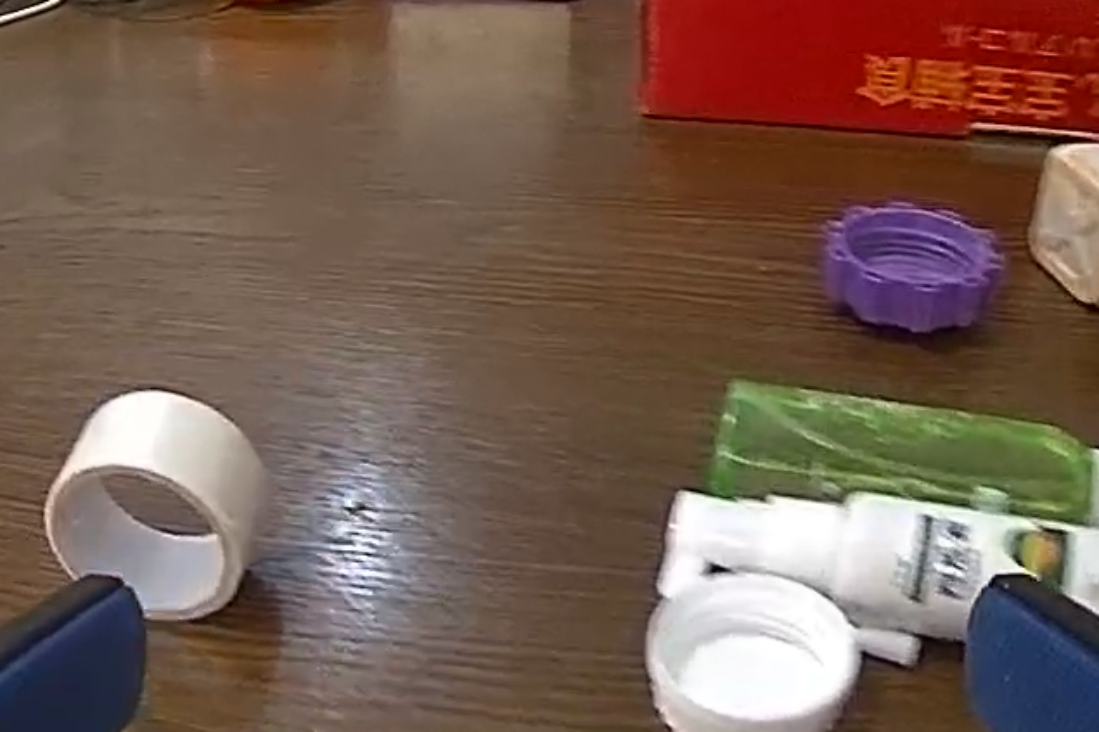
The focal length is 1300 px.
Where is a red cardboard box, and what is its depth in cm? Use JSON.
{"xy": [1001, 59], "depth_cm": 48.8}
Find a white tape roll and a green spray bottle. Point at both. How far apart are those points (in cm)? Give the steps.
White tape roll: pixel (156, 526), depth: about 27.9 cm
Green spray bottle: pixel (966, 475), depth: about 27.9 cm
Offset in the image plane: about 18.2 cm
Depth offset = 27.9 - 27.9 = 0.0 cm
Straight-line distance = sqrt(offset in the image plane^2 + depth offset^2) = sqrt(18.2^2 + 0.0^2) = 18.2 cm
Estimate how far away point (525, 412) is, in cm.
34.7
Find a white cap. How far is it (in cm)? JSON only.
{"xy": [753, 668], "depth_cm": 24.6}
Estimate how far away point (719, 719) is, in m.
0.23
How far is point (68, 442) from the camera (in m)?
0.33
